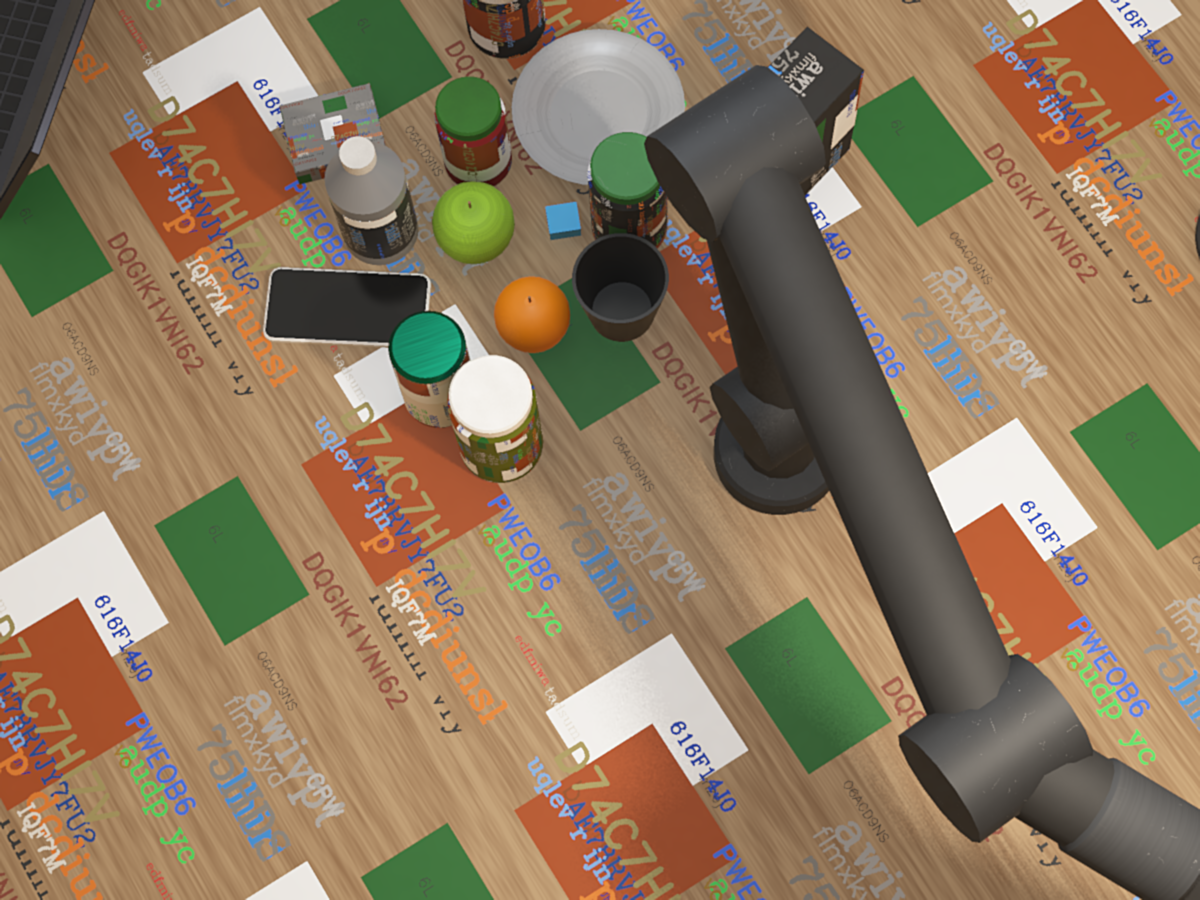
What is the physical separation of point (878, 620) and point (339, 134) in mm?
659

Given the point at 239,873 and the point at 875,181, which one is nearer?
the point at 239,873

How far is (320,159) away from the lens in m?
1.987

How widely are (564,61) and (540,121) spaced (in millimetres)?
64

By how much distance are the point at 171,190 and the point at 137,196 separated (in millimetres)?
32

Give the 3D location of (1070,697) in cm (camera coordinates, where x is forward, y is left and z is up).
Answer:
(184.0, -39.8, -20.9)

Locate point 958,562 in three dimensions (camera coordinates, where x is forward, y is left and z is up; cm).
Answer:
(142.2, -23.4, -7.4)

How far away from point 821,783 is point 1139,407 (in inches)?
17.33

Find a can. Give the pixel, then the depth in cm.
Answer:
[427,363], 181.9 cm

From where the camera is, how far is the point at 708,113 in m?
1.473

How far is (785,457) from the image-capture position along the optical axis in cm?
174.6

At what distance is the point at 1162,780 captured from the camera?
1.816 meters

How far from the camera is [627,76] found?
202.8cm

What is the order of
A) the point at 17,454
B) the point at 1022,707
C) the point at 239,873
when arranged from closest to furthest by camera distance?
the point at 1022,707, the point at 239,873, the point at 17,454

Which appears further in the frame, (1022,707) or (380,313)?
(380,313)

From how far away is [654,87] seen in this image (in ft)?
6.621

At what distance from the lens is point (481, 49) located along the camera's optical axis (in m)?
2.036

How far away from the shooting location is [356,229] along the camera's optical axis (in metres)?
1.909
